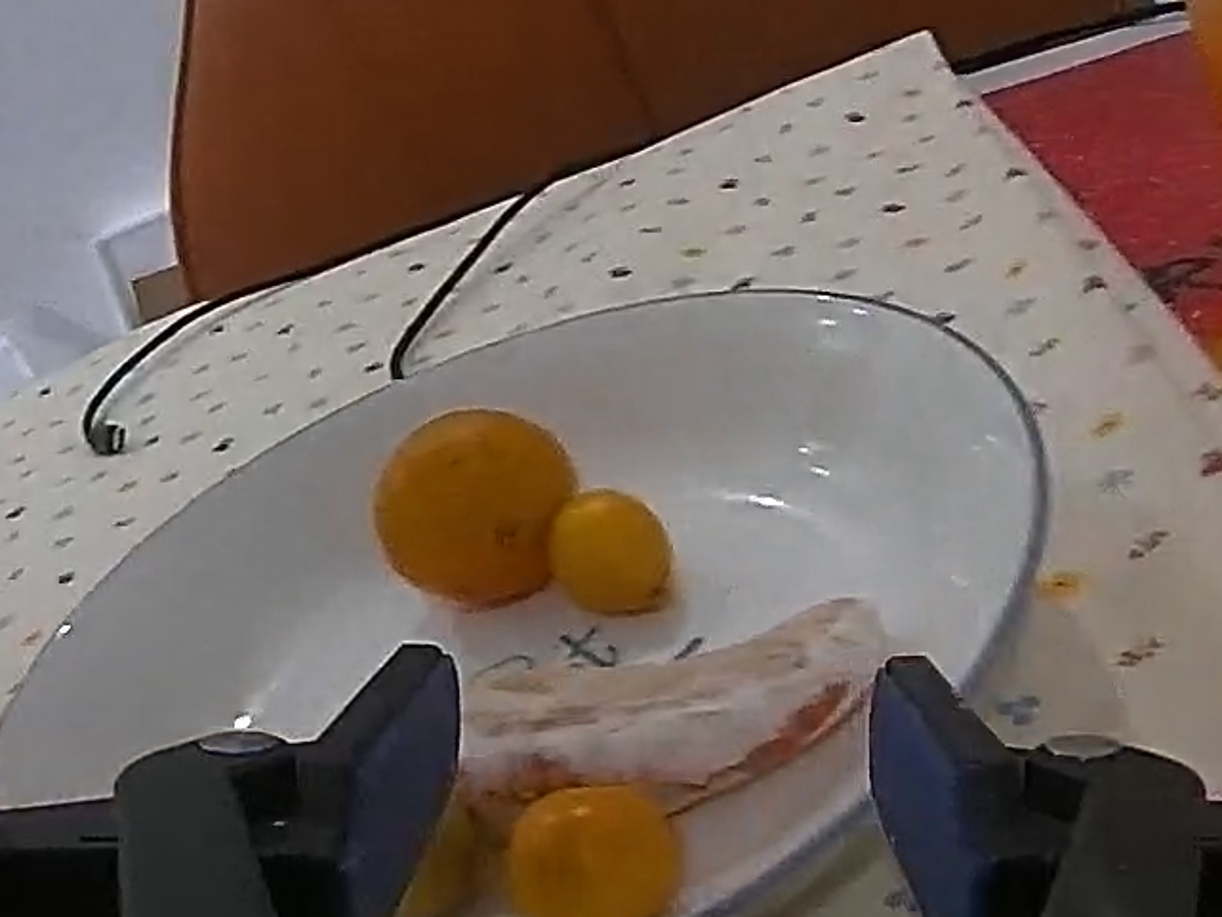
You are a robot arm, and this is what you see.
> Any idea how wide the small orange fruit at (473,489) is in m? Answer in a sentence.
From the image, the width of the small orange fruit at (473,489) is estimated at 0.038 metres.
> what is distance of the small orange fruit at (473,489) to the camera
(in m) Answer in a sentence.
The camera is separated from the small orange fruit at (473,489) by 0.288 metres.
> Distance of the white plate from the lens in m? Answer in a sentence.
In this image, the depth of the white plate is roughly 0.290 metres.
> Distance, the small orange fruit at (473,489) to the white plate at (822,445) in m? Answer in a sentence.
The small orange fruit at (473,489) and the white plate at (822,445) are 0.072 metres apart.
